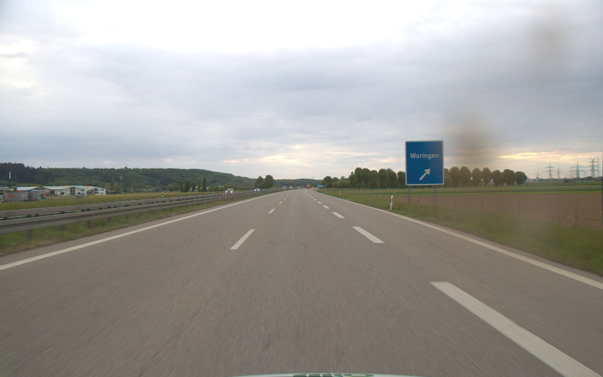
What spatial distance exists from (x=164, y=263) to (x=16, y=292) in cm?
313

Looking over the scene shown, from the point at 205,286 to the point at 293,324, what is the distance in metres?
2.46

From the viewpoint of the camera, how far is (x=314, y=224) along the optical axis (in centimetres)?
2107

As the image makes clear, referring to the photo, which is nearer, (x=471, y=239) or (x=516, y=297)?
(x=516, y=297)

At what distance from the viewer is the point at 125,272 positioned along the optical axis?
9194 millimetres

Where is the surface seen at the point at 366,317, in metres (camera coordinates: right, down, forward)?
(0.72, 1.52, 6.13)

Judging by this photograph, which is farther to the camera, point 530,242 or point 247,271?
point 530,242

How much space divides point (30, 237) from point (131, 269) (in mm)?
5879

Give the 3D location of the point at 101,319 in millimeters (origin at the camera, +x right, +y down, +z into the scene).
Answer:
(-2370, 1482, 5862)

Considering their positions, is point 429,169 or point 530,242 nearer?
point 530,242

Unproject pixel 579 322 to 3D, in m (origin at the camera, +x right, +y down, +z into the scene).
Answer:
(3.20, 1.53, 5.95)

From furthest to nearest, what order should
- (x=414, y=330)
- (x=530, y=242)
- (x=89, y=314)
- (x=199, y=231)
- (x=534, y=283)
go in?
(x=199, y=231), (x=530, y=242), (x=534, y=283), (x=89, y=314), (x=414, y=330)

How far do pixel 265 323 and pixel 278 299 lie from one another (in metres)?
1.19

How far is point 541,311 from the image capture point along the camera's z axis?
21.1 ft

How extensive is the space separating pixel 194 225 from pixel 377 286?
13910 mm

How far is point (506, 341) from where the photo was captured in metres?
5.09

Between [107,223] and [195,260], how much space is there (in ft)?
31.5

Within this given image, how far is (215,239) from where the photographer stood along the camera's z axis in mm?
15068

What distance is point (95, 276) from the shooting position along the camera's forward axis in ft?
28.7

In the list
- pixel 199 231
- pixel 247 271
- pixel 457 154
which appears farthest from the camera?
pixel 457 154

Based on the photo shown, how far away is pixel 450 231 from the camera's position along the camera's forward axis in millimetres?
18415

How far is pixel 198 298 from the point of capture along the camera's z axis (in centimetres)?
706

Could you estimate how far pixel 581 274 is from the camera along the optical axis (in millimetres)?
9350
